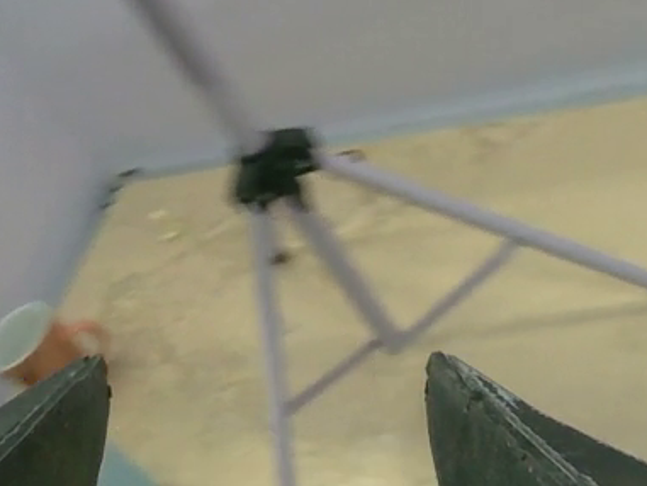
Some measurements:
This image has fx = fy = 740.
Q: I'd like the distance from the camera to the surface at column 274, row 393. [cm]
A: approximately 47 cm
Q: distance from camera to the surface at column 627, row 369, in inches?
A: approximately 21 in
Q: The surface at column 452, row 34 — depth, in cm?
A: approximately 75 cm
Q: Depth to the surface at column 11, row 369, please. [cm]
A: approximately 71 cm
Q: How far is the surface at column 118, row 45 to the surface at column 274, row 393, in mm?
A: approximately 563 mm
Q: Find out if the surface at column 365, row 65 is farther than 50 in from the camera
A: nope
